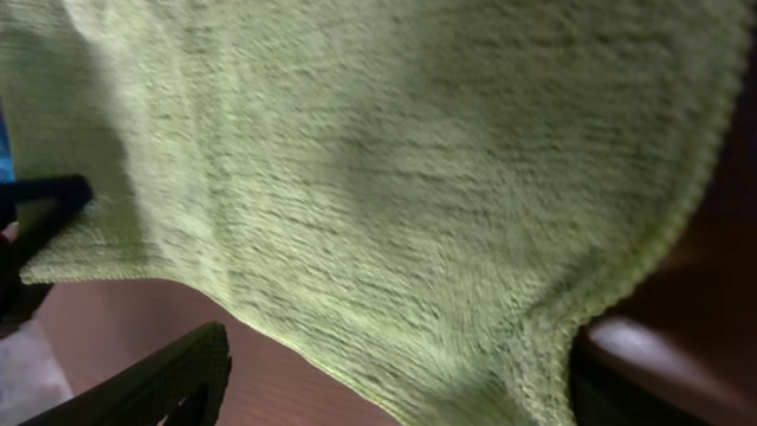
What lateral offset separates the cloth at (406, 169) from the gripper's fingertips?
0.3 inches right

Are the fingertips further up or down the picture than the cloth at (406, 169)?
down

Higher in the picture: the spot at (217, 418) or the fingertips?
the fingertips

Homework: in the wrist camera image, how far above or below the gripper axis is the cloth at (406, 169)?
1.5 inches up

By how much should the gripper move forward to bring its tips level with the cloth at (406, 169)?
around 1.0 inches

